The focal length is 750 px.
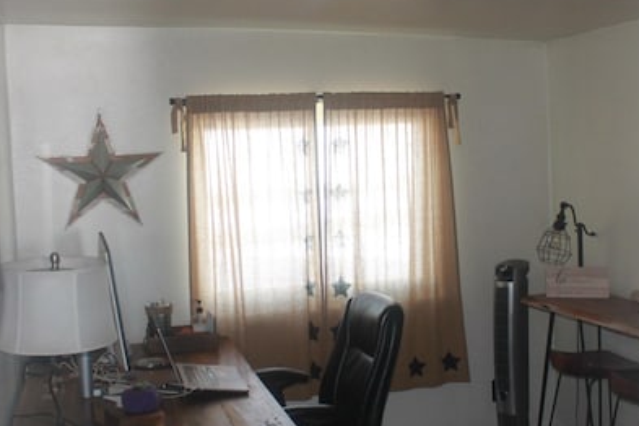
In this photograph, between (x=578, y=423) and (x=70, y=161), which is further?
(x=578, y=423)

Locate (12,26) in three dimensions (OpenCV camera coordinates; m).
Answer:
(-1.50, -0.91, 3.71)

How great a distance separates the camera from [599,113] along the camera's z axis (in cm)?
424

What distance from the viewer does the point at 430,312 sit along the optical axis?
4315 millimetres

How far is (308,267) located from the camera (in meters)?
4.12

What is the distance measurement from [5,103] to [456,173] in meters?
2.48

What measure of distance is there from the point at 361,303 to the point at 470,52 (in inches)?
75.8

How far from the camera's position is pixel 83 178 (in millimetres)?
3836

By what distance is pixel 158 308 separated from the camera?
3.77m

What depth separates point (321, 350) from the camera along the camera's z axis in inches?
162

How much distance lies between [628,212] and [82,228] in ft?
9.52

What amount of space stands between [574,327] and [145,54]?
9.60ft

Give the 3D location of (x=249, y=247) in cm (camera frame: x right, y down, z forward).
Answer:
(-37, 19, 403)

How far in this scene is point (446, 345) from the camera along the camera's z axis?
14.3 ft

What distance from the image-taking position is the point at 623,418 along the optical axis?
4131 millimetres

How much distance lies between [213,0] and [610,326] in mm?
2316

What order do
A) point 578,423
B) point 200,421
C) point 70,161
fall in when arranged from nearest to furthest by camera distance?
point 200,421
point 70,161
point 578,423

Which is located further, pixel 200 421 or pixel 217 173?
pixel 217 173

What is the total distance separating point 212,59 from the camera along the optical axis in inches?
157

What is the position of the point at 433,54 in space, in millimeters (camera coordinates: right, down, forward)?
(667, -928, 4374)

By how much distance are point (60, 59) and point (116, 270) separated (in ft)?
3.62

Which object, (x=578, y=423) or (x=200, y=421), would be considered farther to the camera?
(x=578, y=423)

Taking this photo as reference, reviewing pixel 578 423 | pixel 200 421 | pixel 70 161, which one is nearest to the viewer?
pixel 200 421
